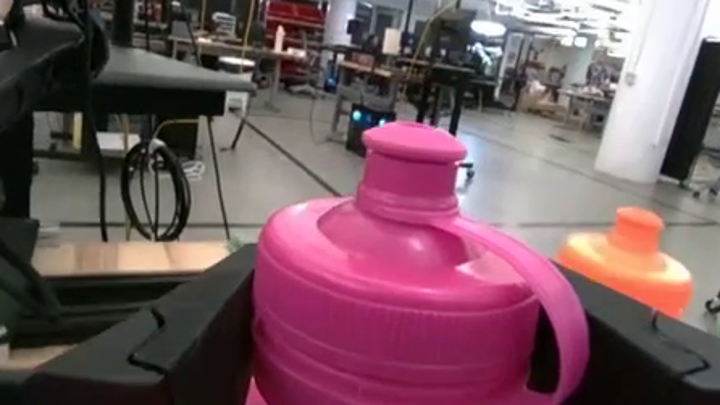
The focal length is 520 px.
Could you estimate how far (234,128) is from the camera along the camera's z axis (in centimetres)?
509.4

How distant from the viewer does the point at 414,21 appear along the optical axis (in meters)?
5.886

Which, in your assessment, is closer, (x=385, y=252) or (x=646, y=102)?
(x=385, y=252)

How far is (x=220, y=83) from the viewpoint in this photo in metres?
0.854

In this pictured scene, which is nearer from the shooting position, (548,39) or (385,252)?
(385,252)

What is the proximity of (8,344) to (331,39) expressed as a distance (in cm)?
591.9

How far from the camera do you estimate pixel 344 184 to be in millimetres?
4109

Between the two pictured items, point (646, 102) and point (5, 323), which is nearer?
point (5, 323)

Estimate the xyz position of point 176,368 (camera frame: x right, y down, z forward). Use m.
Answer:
(-0.022, 0.020, 0.062)

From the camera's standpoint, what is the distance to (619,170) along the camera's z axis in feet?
19.712

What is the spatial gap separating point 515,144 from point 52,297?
6.402 m

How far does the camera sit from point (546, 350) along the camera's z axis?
88 mm

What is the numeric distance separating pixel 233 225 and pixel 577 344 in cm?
301.4

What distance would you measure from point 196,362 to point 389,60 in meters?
5.358

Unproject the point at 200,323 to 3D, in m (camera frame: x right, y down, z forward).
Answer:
(-0.022, 0.016, 0.071)

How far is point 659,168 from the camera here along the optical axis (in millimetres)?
6042

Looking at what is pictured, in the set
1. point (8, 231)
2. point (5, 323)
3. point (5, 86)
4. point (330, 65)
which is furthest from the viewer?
point (330, 65)

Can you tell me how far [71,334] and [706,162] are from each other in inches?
290.44

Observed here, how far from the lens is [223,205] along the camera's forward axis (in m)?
3.094

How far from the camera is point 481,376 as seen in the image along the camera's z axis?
3.01 inches

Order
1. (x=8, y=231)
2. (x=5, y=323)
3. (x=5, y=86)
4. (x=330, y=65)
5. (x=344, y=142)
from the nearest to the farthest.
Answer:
(x=5, y=323) < (x=5, y=86) < (x=8, y=231) < (x=344, y=142) < (x=330, y=65)

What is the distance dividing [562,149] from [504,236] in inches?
272.18

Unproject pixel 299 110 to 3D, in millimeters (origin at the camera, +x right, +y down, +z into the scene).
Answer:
(-732, -1102, 6214)
